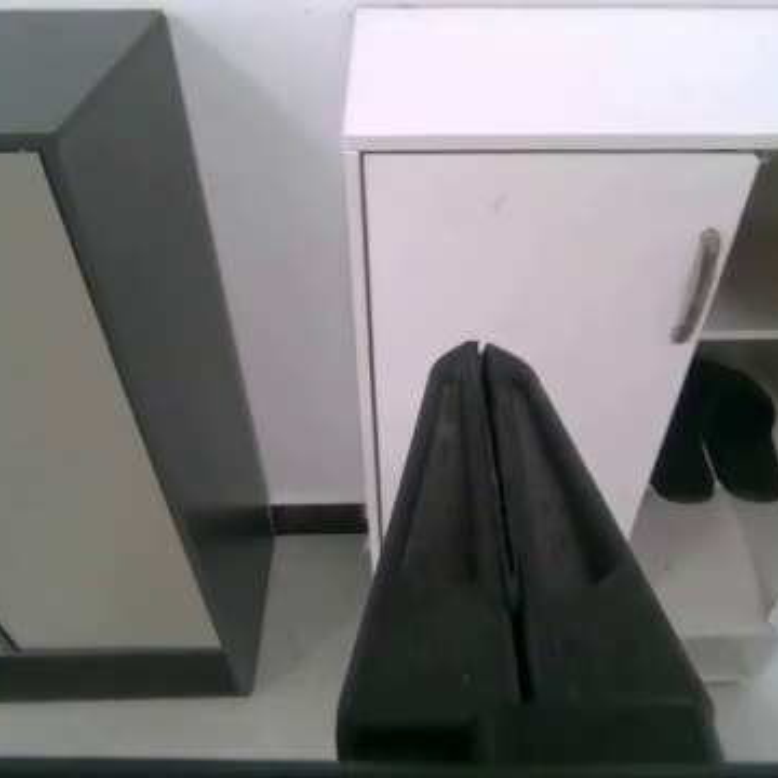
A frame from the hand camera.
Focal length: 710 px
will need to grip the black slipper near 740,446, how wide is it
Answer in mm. 78
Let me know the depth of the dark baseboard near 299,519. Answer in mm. 1146
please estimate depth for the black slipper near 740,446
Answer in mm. 799
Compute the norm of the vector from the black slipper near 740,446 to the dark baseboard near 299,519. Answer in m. 0.67
